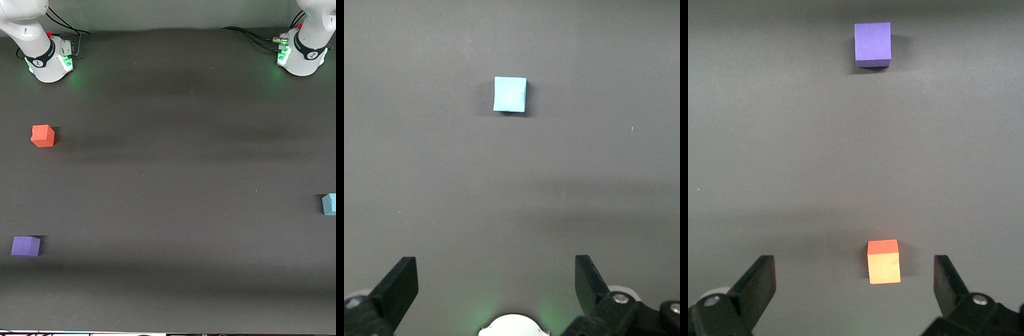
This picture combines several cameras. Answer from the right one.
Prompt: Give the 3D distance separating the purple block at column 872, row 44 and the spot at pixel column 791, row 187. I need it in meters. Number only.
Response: 0.321

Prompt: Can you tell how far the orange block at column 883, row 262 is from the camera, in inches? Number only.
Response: 20.7

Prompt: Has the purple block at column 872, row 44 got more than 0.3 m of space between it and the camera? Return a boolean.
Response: True

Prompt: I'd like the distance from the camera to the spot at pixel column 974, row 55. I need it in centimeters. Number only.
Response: 50.3

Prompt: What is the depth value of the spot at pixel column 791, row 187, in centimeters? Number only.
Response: 57.3

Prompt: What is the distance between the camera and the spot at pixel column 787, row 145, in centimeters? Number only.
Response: 55.9

